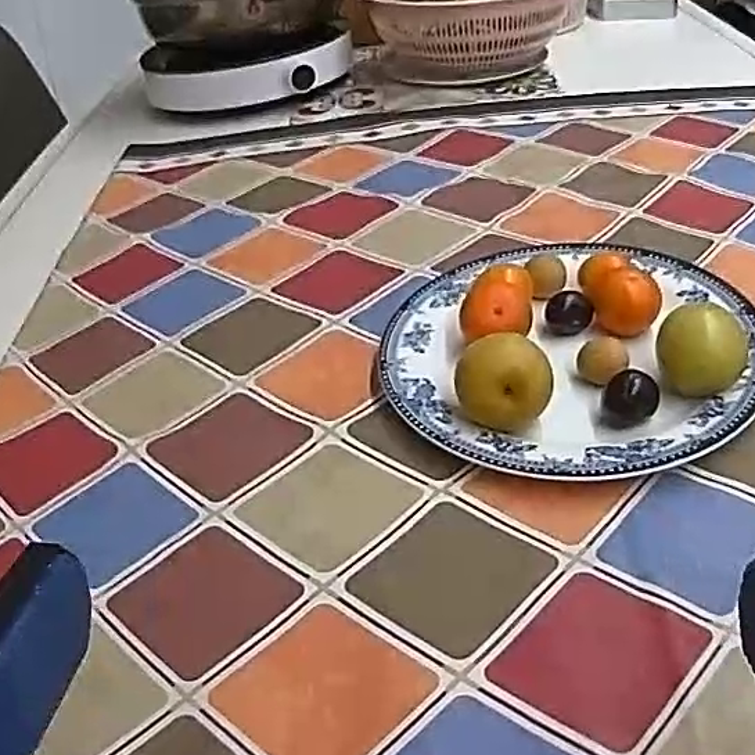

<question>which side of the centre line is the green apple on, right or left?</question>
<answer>right</answer>
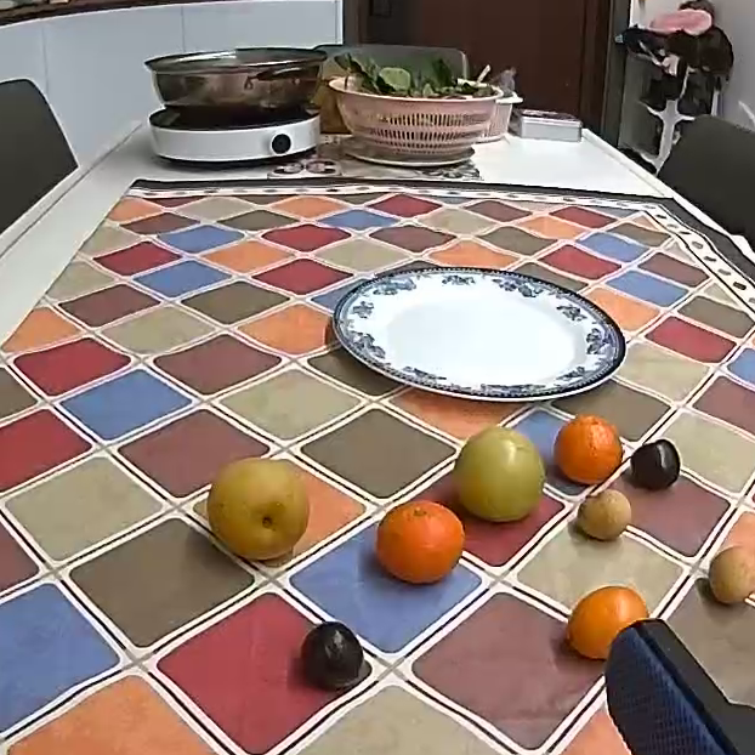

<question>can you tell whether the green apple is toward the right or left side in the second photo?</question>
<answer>left</answer>
